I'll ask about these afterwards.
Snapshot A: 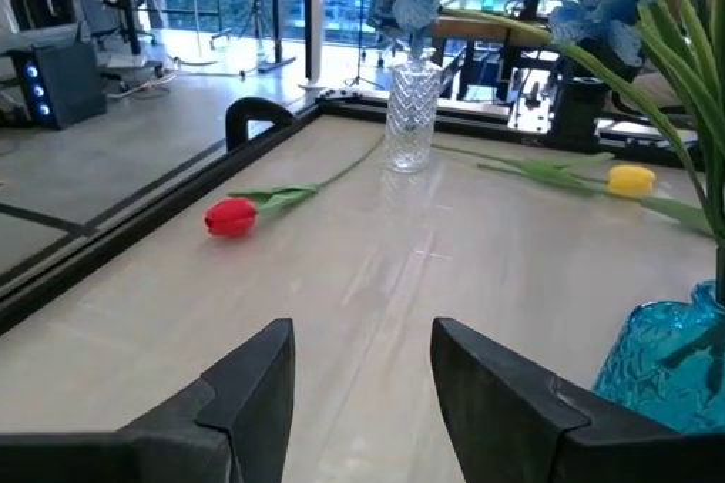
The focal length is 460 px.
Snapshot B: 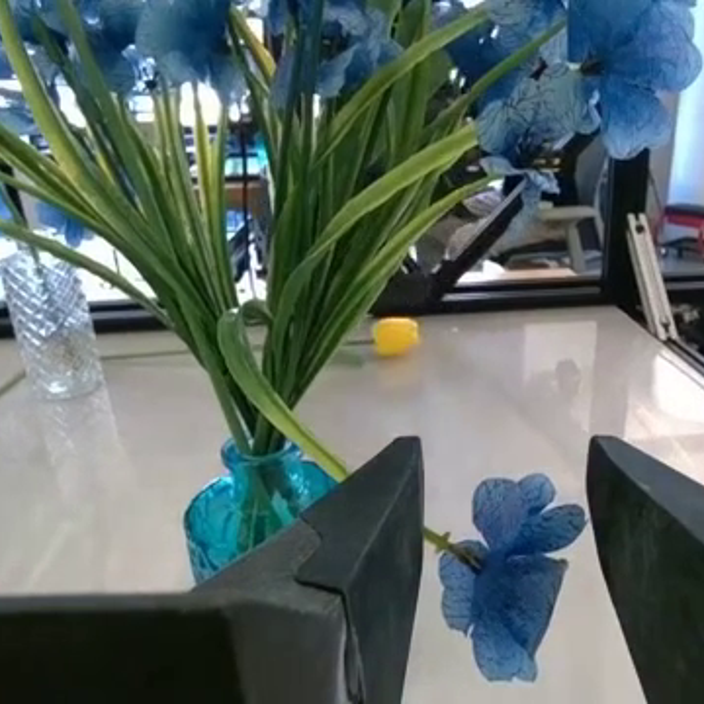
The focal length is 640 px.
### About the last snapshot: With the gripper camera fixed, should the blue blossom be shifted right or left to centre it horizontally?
left

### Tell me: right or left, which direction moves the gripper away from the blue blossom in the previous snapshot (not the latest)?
left

